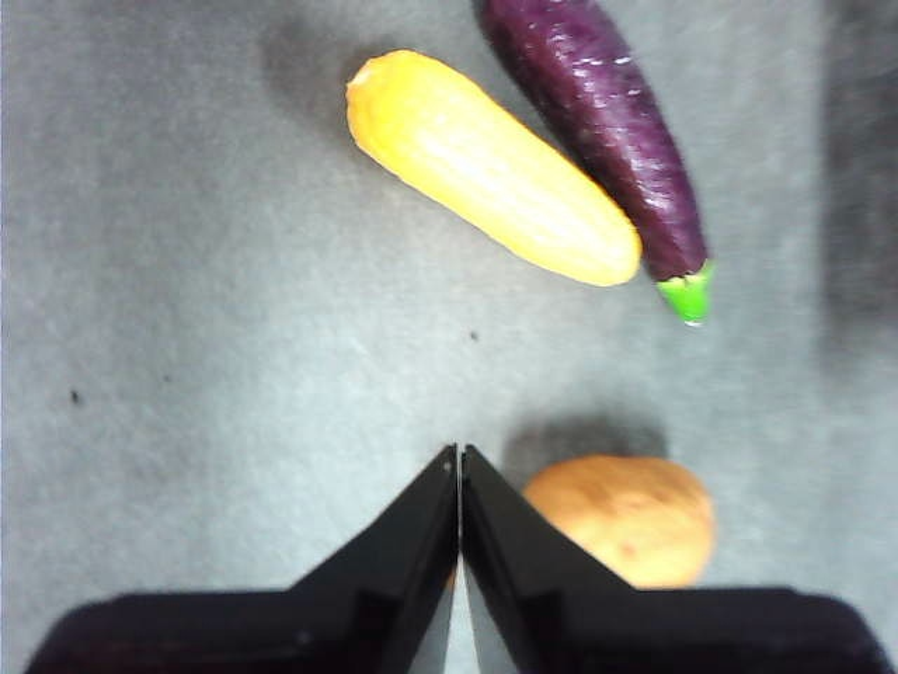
**From the camera's viewpoint, on which side of the tan potato @ (637, 511) is the yellow vegetable @ (425, 122) located: left or right?**
left

**Which is safer from a crop that removes the top part of the photo, the yellow vegetable @ (425, 122) or the tan potato @ (637, 511)?**
the tan potato

**If the photo is rotated 90 degrees clockwise, which ends up farther left: the yellow vegetable @ (425, 122) or the tan potato @ (637, 511)?**
the tan potato

**Working right-to-left across the frame, which of the yellow vegetable @ (425, 122) and the tan potato @ (637, 511) gets handled last, the tan potato @ (637, 511) or the yellow vegetable @ (425, 122)?**
the yellow vegetable

